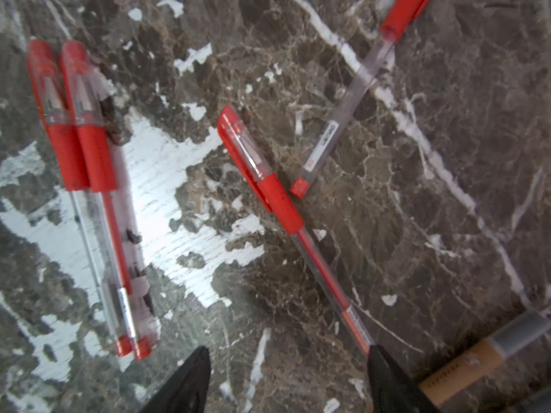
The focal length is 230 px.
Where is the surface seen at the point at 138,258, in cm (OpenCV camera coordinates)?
(-7.4, 2.6, 13.0)

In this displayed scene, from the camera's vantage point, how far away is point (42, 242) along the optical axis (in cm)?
13.1

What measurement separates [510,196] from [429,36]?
8.9 cm

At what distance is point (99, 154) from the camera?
11.7 cm

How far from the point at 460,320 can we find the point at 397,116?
11.2cm

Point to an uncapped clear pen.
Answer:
(349,104)

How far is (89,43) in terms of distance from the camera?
0.120 metres

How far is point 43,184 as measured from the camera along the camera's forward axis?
0.128 m

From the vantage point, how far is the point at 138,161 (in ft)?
0.409

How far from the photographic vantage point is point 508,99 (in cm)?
11.3

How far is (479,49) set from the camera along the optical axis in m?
0.112

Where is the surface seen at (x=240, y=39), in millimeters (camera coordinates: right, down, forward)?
(-17, -78, 117)

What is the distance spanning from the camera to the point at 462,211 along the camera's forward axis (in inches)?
4.71

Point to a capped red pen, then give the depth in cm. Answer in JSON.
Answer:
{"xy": [273, 193], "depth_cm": 11.4}

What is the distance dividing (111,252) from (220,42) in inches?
4.51

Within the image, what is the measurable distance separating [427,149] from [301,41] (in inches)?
3.27
